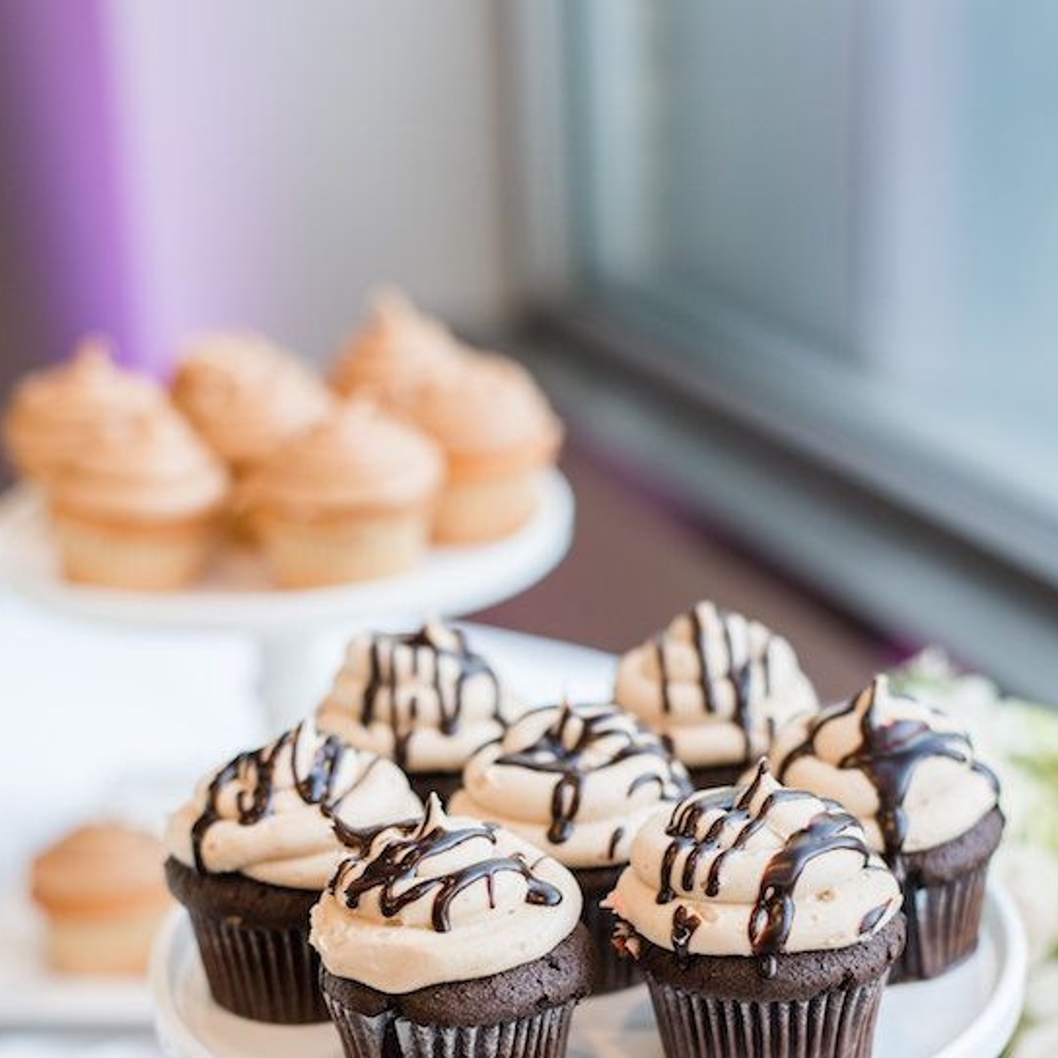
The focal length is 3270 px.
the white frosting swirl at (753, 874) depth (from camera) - 33 inches
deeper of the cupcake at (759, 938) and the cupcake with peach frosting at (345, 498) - the cupcake with peach frosting
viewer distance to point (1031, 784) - 43 inches
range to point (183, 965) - 38 inches
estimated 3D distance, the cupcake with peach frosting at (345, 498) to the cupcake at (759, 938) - 20 inches
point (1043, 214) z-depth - 69 inches
